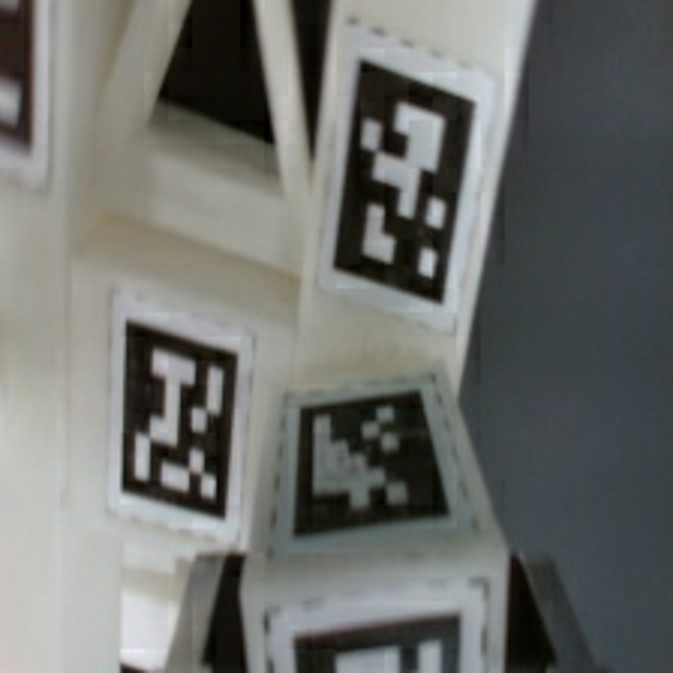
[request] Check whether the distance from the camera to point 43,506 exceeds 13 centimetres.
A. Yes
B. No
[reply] B
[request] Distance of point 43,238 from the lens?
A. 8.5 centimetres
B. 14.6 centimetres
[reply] A
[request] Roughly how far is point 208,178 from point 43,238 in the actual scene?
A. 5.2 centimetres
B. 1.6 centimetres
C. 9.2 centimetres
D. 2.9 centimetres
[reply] D
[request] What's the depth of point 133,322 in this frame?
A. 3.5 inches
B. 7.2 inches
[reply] A
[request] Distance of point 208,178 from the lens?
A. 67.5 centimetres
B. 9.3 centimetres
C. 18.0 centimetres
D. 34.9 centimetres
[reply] B
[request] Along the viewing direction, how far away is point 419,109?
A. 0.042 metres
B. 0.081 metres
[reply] B
